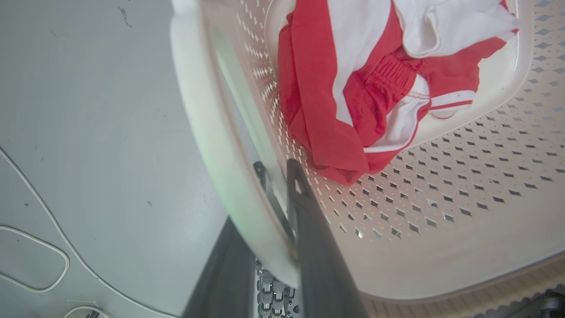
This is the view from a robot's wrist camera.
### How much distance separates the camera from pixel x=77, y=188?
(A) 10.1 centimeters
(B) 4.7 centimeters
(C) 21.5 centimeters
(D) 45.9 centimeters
D

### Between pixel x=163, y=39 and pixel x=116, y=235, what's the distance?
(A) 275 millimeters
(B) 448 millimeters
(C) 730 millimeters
B

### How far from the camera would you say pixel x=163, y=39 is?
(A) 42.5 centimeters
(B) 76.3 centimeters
A

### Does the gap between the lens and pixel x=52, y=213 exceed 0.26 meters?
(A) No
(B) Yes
B

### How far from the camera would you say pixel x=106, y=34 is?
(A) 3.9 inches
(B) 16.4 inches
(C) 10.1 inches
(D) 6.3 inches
B

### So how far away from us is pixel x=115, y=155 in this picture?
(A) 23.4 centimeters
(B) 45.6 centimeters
B

